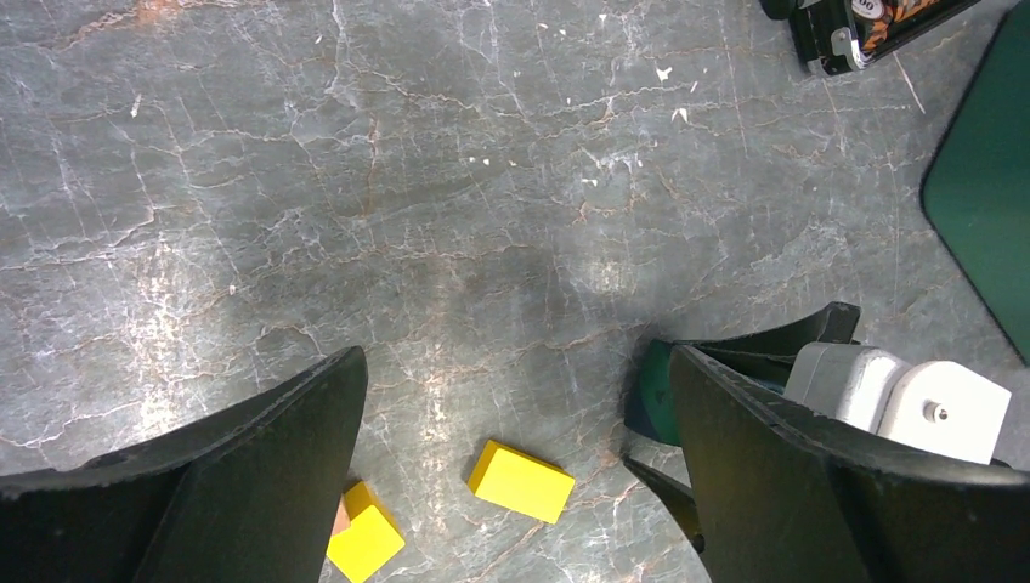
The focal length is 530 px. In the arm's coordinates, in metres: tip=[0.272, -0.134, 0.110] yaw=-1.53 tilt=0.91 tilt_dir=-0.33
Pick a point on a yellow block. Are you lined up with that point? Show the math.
Yellow block: at (513, 480)
Spot straight below the gripper: (422, 323)
Error right in the picture ≈ 0.041 m
Error up in the picture ≈ -0.078 m
Picture right, in the arm's axes = (cos(yaw), sin(yaw)) = (cos(-1.53), sin(-1.53)) = (0.041, -0.999)
Picture up, in the arm's axes = (-sin(yaw), cos(yaw)) = (0.999, 0.041)
Move = error right × picture right + error up × picture up = 0.041 × (0.041, -0.999) + (-0.078) × (0.999, 0.041) = (-0.076, -0.044) m
Goal = tip + move = (0.272, -0.134) + (-0.076, -0.044) = (0.196, -0.178) m
Length of the move = √((-0.076)² + (-0.044)²) = 0.088 m
Lined up (within 0.02 m)? 0.088 ≥ 0.02, so no
